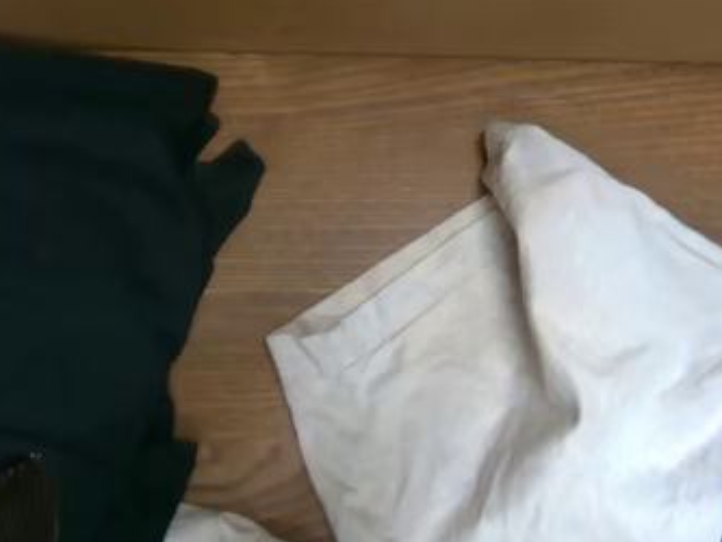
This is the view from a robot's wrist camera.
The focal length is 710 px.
What is the distance between the camera and the point at column 527, row 243? No need to be exact. Tell me briefly. Answer: Along the camera's viewing axis, the point at column 527, row 243 is 0.45 meters out.
What is the distance between the camera and the point at column 595, row 423? No need to be exact. Tell me briefly. Answer: Along the camera's viewing axis, the point at column 595, row 423 is 0.42 meters out.
What is the distance between the camera and the point at column 495, row 510? No need to be exact. Tell me briefly. Answer: Along the camera's viewing axis, the point at column 495, row 510 is 0.41 meters out.
